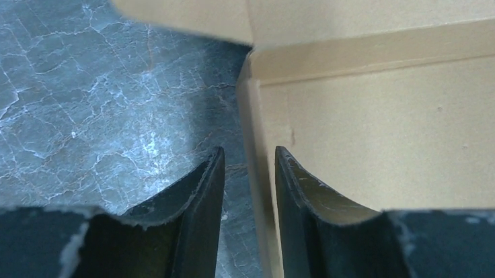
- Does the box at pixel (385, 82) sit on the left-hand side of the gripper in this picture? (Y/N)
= N
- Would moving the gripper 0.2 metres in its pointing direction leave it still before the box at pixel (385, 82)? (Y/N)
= N
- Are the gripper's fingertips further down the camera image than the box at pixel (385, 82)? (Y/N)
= Y
